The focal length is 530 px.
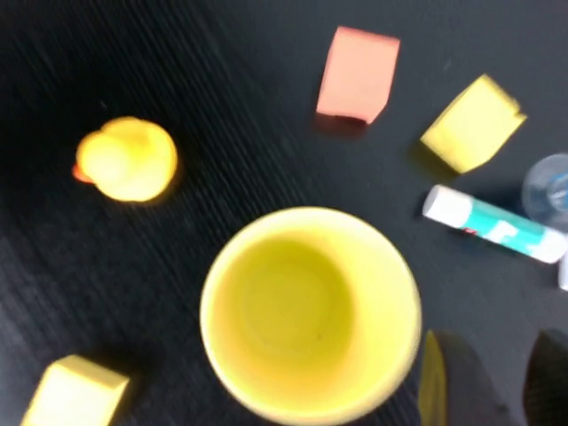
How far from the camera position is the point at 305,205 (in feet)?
1.082

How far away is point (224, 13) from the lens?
339mm

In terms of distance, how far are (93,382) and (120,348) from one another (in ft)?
0.090

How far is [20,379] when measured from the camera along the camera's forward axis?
0.309 metres

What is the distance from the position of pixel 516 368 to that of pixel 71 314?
27.1 centimetres

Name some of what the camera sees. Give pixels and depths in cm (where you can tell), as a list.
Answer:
- yellow cup [311,310]
- glue stick [493,235]: 32.9 cm

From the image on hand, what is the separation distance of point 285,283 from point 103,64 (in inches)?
6.81

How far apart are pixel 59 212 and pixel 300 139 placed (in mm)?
151

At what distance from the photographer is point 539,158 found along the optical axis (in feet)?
1.155

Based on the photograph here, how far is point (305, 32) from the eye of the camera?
13.48 inches

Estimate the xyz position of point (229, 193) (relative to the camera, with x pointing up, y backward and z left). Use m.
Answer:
(0.015, -0.327, 0.029)

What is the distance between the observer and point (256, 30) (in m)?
0.339

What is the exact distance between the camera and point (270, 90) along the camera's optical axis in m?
0.335

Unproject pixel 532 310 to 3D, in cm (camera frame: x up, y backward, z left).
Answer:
(-5.7, -33.7, -15.9)

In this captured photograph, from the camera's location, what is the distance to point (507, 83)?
1.170 ft
